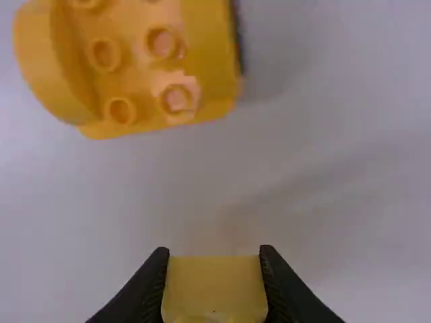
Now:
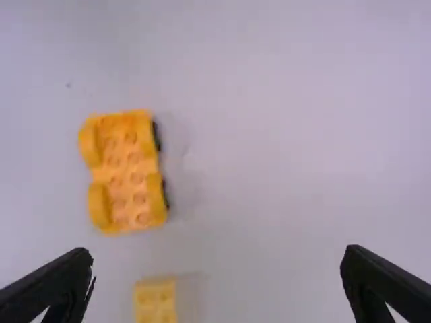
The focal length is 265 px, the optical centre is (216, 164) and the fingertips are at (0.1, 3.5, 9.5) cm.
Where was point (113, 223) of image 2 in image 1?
[103, 111]
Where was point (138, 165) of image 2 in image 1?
out of view
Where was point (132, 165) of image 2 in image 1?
out of view
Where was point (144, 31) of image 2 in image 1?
out of view
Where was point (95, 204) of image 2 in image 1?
[41, 63]
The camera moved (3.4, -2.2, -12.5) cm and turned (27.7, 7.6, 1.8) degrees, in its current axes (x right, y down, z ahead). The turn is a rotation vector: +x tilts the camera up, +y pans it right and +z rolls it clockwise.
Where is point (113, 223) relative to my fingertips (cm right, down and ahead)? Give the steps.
Same point in image 1: (103, 111)
Lens distortion: small
With the camera's turn undone = (103, 111) rotated by (-27.7, -7.6, -1.8) degrees = (55, 248)
Disparity in x = 55 - 113 = -58 px
Pixels from centre = 55 - 216 = -161 px
Depth = (focal length * move right - pixels from centre * move ahead) / disparity = (265 * 3.4 - (-161) * (-12.5)) / (-58) = (901 - 2012.5) / (-58) = -1111.5 / (-58) = 19.2 cm
Right of the camera = (x - centre x) * depth / focal length = (113 - 216) * 19.2 / 265 = -7.5 cm
Down from the camera = (y - centre y) * depth / focal length = (223 - 164) * 19.2 / 265 = 4.3 cm
From the fingertips = (right, down, depth) - fingertips = (-7.5, 4.3, 19.2) - (0.1, 3.5, 9.5) = (-7.6, 0.8, 9.7) cm
If I closed now, would that point be between the fingertips? no
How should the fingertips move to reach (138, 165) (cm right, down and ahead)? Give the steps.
Same point in image 1: out of view, so can't triangulate
Depth ~ 20.0 cm
Right of the camera = (x - centre x) * depth / focal length = (138 - 216) * 20.0 / 265 = -5.9 cm
Down from the camera = (y - centre y) * depth / focal length = (165 - 164) * 20.0 / 265 = 0.1 cm
From the fingertips = (right, down, depth) - fingertips = (-5.9, 0.1, 20.0) - (0.1, 3.5, 9.5) = (-6.0, -3.4, 10.5) cm
If I closed now, would that point be between the fingertips? no
